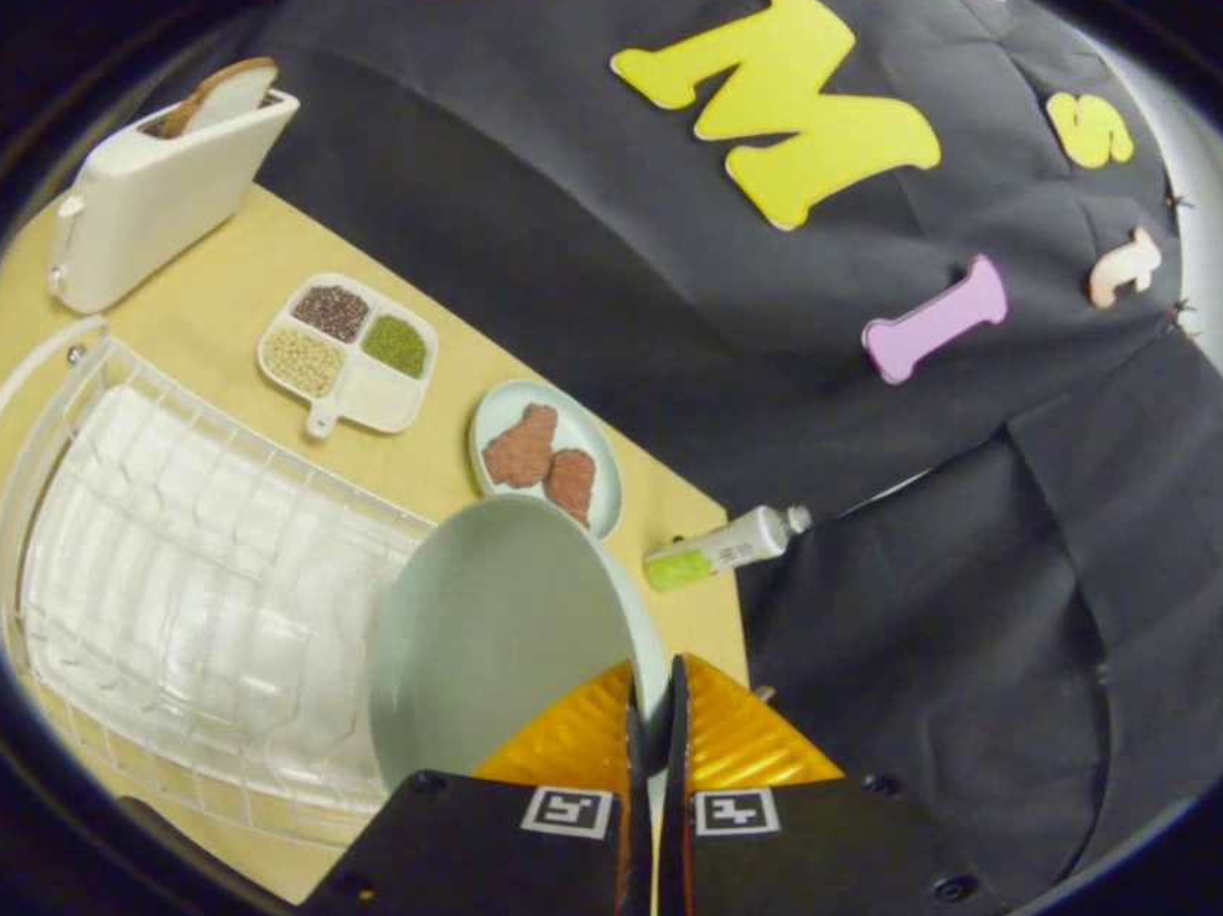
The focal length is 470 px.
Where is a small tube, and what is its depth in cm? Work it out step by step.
Location: (725, 550)
Edge pixels: (646, 572), (811, 517)
Size in the image = √((811 - 646)² + (572 - 517)²) = 174 px
True size ≈ 20.4 cm
Distance = focal length × true size / size in the image = 470 × 20.4 / 174 = 55.1 cm
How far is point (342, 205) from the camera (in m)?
0.381
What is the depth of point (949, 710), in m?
0.715
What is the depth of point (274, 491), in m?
0.251
